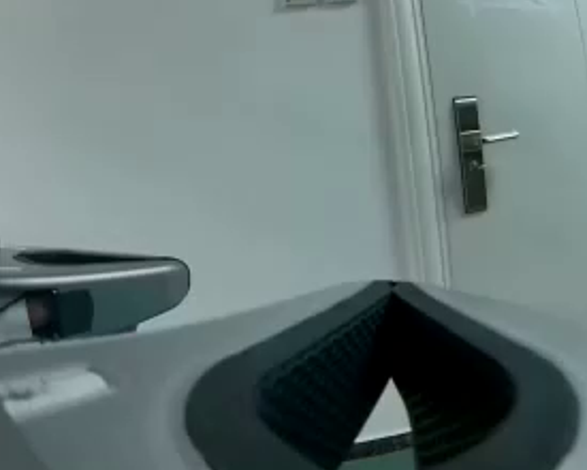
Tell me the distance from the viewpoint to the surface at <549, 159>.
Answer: 730 millimetres
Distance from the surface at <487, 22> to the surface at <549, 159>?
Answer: 456 millimetres
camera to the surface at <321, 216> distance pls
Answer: 852 millimetres
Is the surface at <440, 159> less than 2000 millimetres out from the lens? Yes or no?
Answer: yes
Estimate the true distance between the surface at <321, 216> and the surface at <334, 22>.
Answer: 509 millimetres
